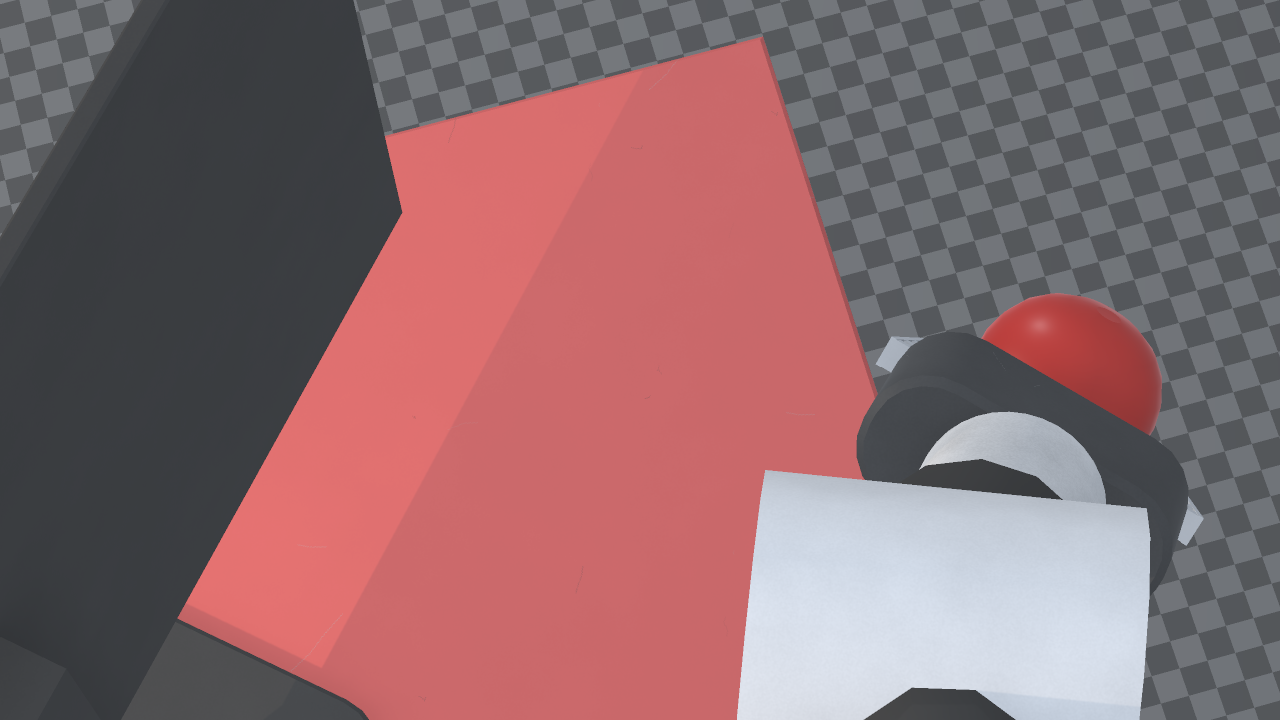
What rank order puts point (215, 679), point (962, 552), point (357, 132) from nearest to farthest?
point (962, 552)
point (357, 132)
point (215, 679)

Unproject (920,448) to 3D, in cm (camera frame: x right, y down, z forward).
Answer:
(9.3, 2.9, 116.2)

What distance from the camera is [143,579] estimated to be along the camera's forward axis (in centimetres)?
129.2

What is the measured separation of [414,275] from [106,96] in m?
0.46

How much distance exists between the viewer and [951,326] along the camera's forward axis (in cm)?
233.0

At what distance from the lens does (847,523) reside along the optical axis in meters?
1.00

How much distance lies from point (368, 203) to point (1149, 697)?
3.332ft

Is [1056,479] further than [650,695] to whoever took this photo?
No

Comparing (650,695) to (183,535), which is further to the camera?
(650,695)

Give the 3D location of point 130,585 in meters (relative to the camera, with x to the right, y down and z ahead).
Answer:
(-0.186, 0.082, 1.280)

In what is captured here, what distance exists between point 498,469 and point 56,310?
0.41 meters

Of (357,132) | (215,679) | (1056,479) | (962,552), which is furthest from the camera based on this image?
(215,679)

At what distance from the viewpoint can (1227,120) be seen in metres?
2.38

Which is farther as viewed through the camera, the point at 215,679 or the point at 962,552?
the point at 215,679

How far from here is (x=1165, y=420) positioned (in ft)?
7.56

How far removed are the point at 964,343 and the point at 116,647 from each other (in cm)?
34.0

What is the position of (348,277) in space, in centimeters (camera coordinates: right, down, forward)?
(-11.5, -3.2, 137.9)

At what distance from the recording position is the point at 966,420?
1.15 m

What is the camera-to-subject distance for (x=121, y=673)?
1.32 m

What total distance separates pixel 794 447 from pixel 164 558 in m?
0.30

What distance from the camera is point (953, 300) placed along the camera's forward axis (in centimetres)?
233.7

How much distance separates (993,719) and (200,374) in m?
0.39

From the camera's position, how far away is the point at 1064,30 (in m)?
2.40
